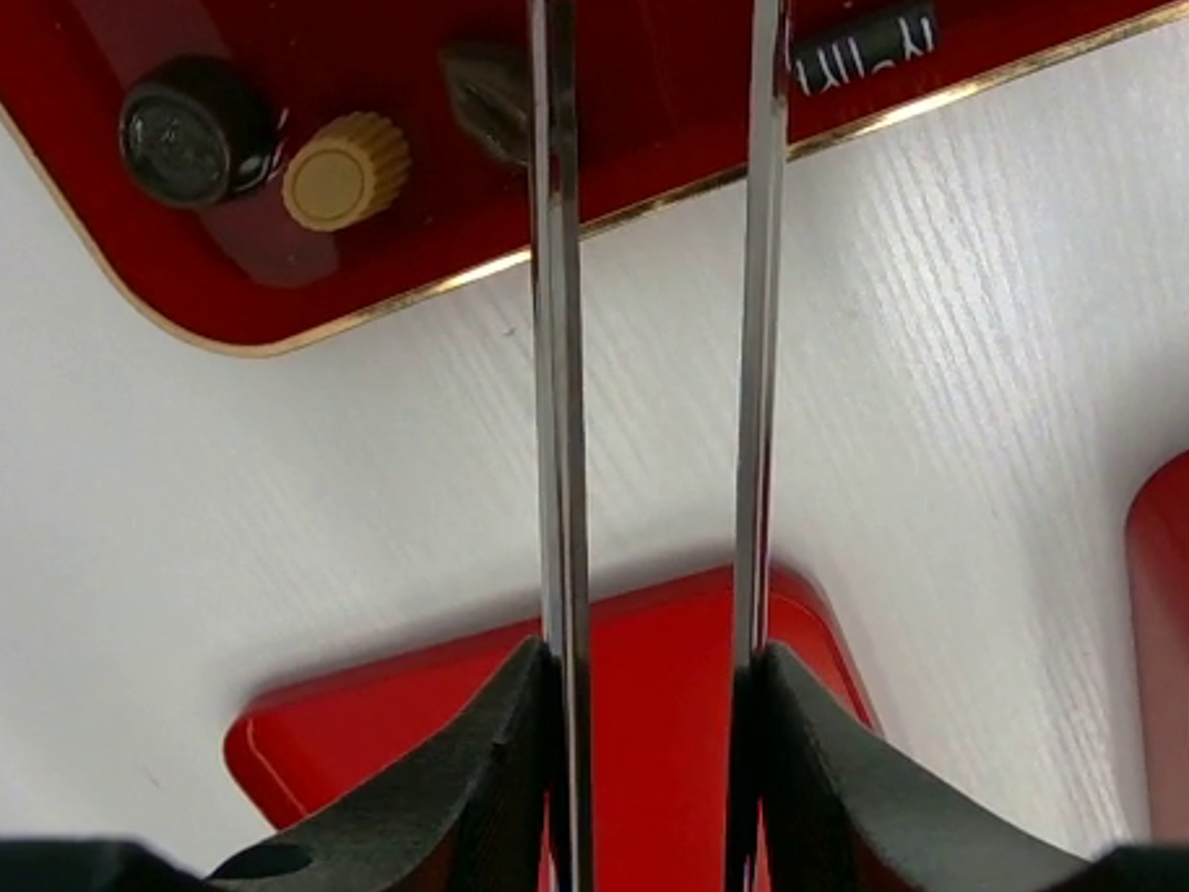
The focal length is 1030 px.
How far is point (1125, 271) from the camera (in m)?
0.207
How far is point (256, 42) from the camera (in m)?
0.200
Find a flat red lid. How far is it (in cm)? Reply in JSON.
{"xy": [362, 742], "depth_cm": 30.4}
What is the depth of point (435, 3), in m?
0.193
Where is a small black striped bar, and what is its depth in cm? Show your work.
Pixel: (859, 40)
Endpoints: (791, 73), (934, 18)
Apparent size = √((934 - 791)² + (73 - 18)²) = 153 px
Actual size ≈ 2.6 cm
Distance from the camera = focal length · actual size / apparent size = 1030 · 2.6 / 153 = 17.5 cm
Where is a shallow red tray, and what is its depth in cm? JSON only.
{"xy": [76, 66], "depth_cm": 20.2}
